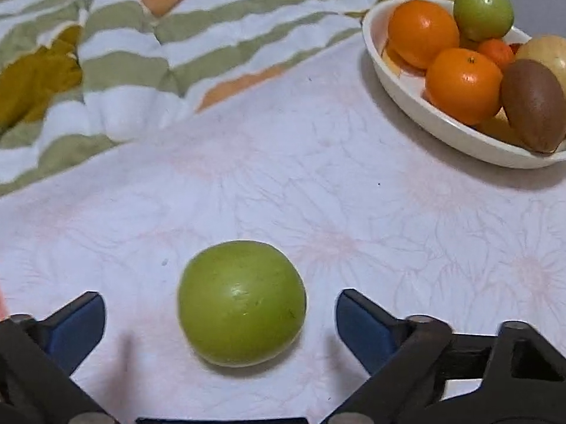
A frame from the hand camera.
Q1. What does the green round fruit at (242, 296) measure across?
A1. From the image, the width of the green round fruit at (242, 296) is estimated at 5.0 cm.

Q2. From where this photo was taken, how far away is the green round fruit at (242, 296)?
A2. Seen from the camera, the green round fruit at (242, 296) lies at a depth of 15.8 cm.

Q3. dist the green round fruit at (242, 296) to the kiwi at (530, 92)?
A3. The vector from the green round fruit at (242, 296) to the kiwi at (530, 92) has a length of 21.0 cm.

